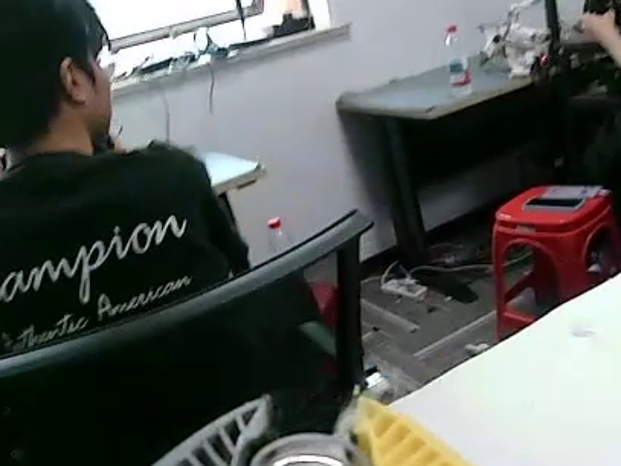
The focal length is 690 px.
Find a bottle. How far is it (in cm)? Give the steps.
Position in the image: (460, 78)
Edge pixels: (455, 24), (461, 94)
Size in the image = √((461 − 455)² + (94 − 24)²) = 70 px
True size ≈ 21.7 cm
Depth = focal length × true size / size in the image = 690 × 21.7 / 70 = 213.9 cm
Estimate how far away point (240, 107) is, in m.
2.248
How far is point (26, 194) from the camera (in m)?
0.855
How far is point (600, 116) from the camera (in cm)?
209.7
